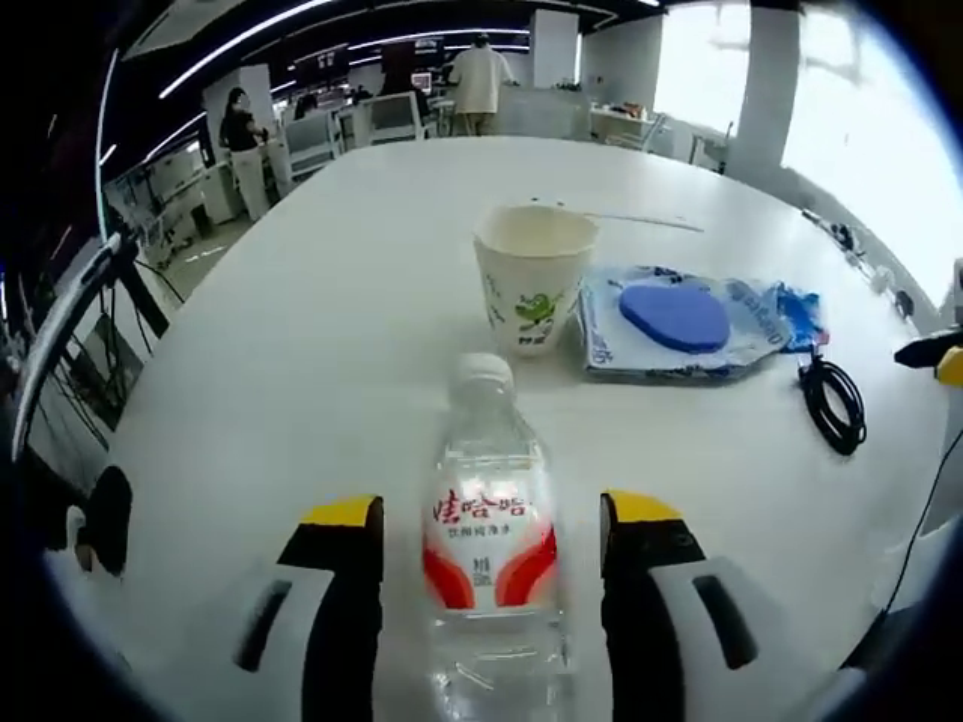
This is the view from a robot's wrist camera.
**Question:** With fingers that open to 10 centimeters, is the paper cup narrow enough for the gripper to close around it? Write 1 for yes and 0 for no.
**Answer:** 1

**Question:** Is the bottle positioned nearer to the camera than the paper cup, or farther away from it? Answer with closer or farther.
**Answer:** Closer

**Question:** If someone slid the paper cup over to the bottle, would it travel up or down in the frame?
**Answer:** Down

